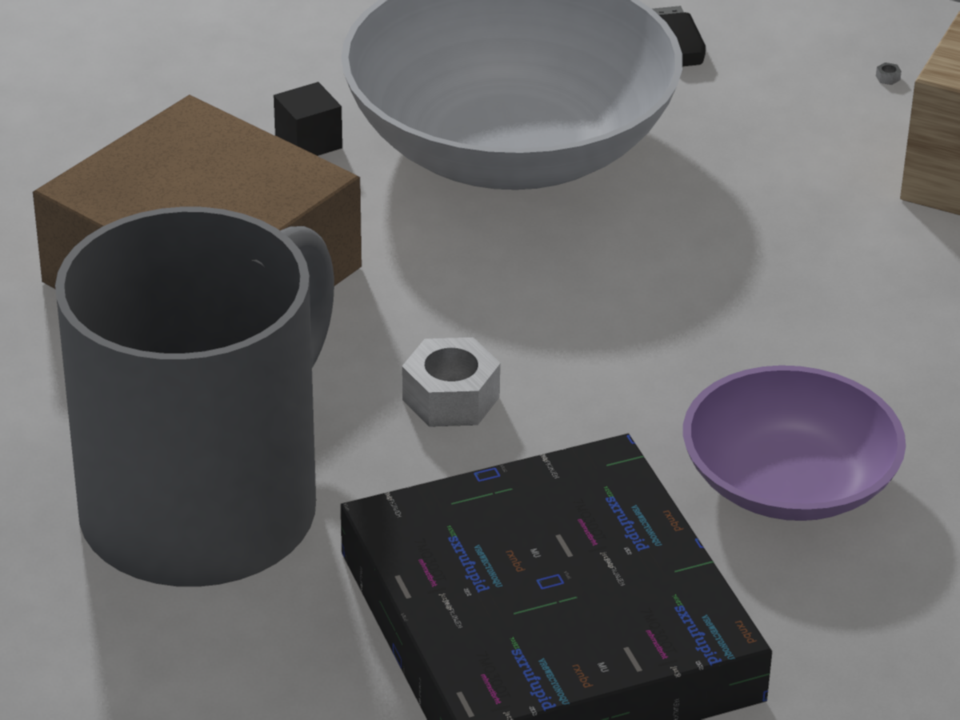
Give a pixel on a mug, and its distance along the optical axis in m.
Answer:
(197, 423), 0.961 m

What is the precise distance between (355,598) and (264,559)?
0.117 feet

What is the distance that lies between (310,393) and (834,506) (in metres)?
0.189

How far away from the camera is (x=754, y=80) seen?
4.148ft

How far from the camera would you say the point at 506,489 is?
1.011 metres

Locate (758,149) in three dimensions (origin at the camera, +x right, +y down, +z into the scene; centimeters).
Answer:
(11.9, -9.0, 122.3)

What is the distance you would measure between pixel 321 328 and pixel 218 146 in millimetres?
118

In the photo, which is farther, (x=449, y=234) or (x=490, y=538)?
(x=449, y=234)

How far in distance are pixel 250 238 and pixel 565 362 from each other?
158 mm

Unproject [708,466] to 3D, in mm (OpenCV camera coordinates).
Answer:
(83, 39, 1045)

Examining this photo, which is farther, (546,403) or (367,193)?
(367,193)

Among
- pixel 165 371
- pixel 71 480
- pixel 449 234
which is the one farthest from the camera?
pixel 449 234

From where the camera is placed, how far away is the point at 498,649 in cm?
94.9

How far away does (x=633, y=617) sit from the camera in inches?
37.85

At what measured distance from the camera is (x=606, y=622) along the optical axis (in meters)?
0.959

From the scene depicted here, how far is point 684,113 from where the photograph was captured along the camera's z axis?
48.95 inches

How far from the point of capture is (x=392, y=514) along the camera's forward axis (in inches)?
39.37

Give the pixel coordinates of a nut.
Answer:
(888,73)

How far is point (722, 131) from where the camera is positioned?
123.3 cm
